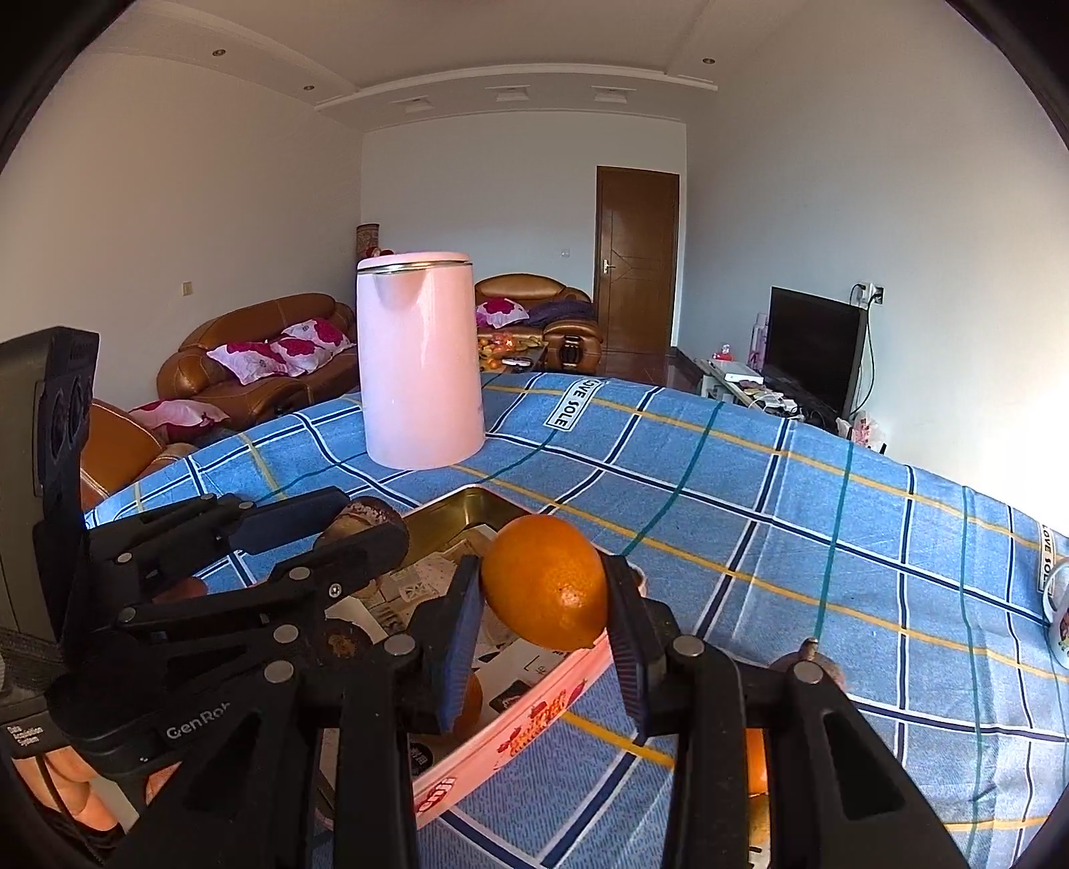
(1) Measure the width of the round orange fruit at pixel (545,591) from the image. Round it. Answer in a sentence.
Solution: To grasp the round orange fruit at pixel (545,591), the gripper must open about 4 centimeters.
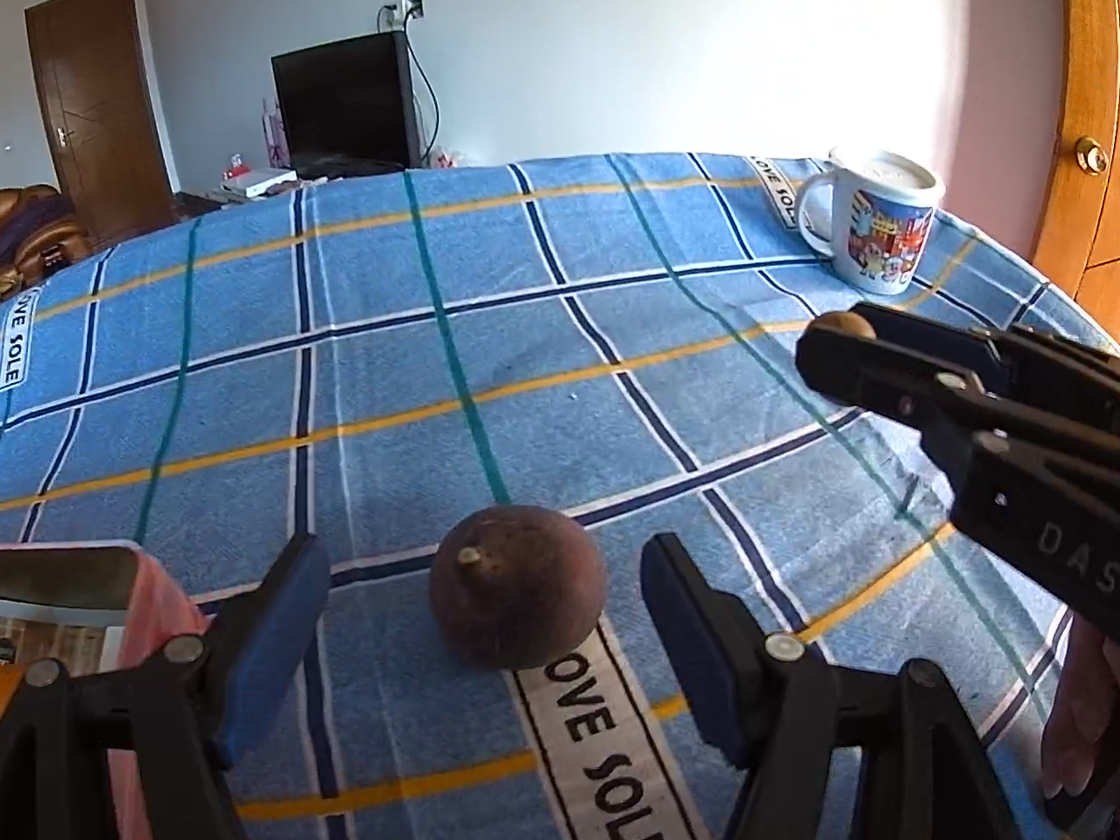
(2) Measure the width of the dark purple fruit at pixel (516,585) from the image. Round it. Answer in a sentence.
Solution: To grasp the dark purple fruit at pixel (516,585), the gripper must open about 5 centimeters.
